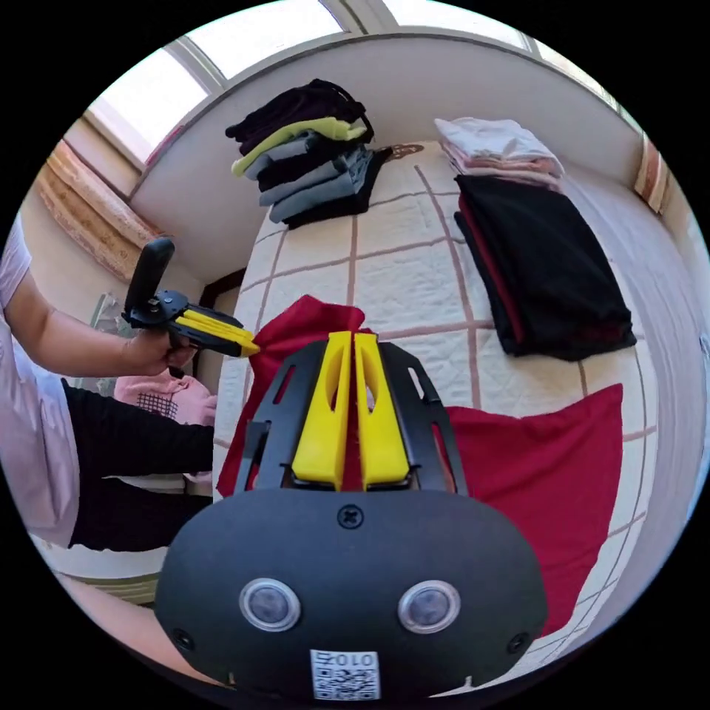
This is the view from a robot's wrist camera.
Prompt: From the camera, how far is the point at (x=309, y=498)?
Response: 50 millimeters.

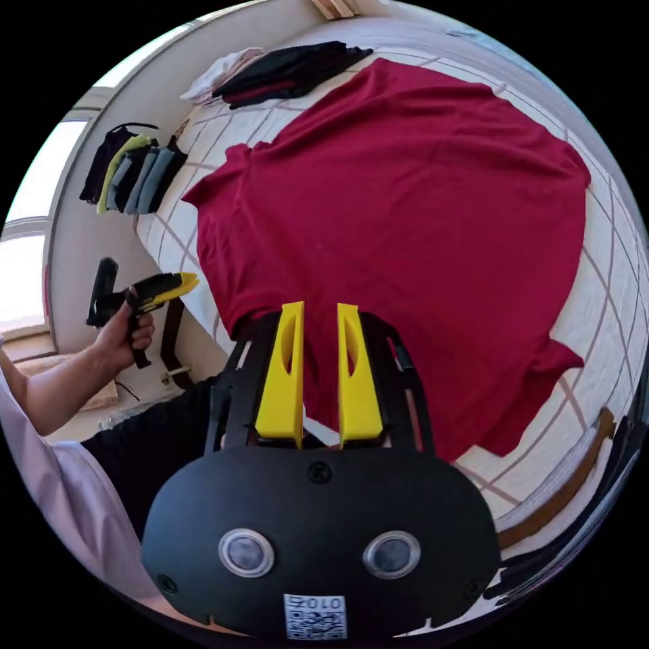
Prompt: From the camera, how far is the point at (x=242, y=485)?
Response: 40 millimeters.

